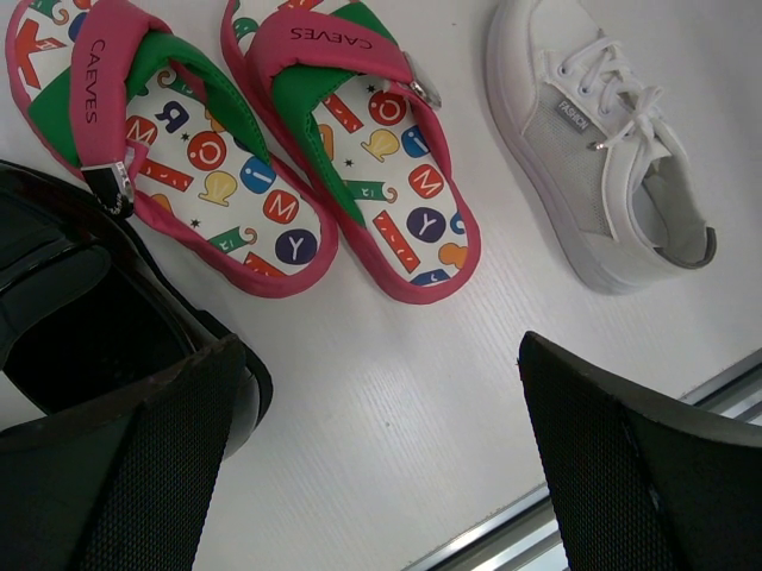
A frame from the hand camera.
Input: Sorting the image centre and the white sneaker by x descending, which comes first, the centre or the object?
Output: the object
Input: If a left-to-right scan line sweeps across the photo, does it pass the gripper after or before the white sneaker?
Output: before
